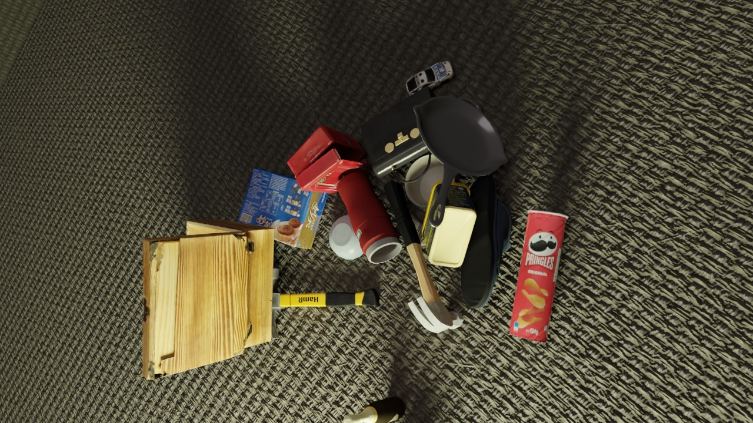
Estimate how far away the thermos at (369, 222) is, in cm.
117.8
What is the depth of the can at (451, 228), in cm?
104.2
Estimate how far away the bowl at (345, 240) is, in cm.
123.2
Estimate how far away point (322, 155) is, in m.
1.161
